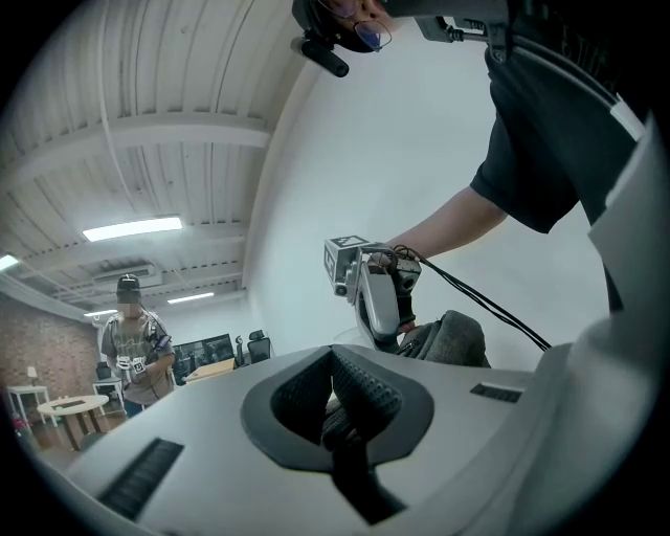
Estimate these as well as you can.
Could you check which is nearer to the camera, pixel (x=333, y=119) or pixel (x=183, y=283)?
pixel (x=333, y=119)
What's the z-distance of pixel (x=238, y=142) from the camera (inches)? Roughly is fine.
42
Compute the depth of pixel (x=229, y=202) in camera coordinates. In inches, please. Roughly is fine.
79
